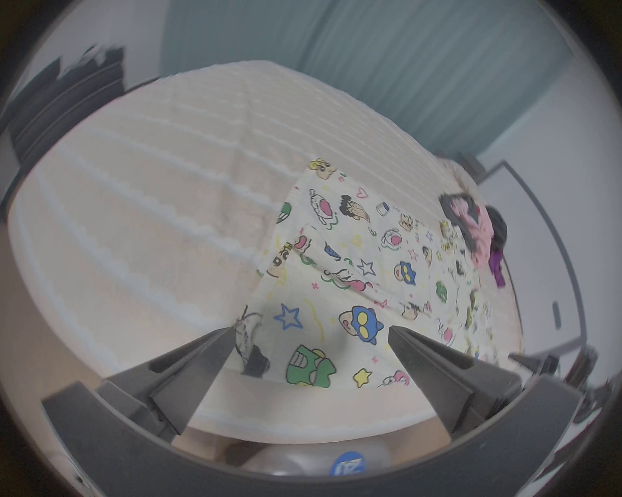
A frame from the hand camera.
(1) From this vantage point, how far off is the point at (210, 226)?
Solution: 0.166 m.
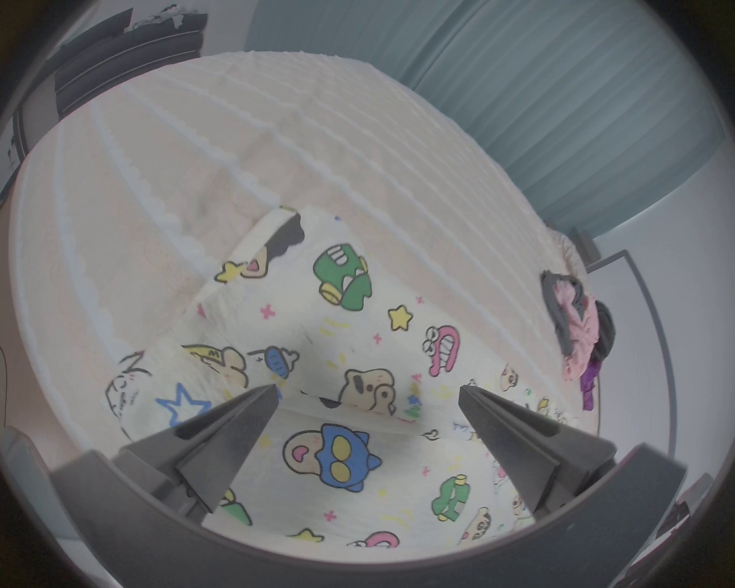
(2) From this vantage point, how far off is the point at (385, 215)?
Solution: 0.206 m.
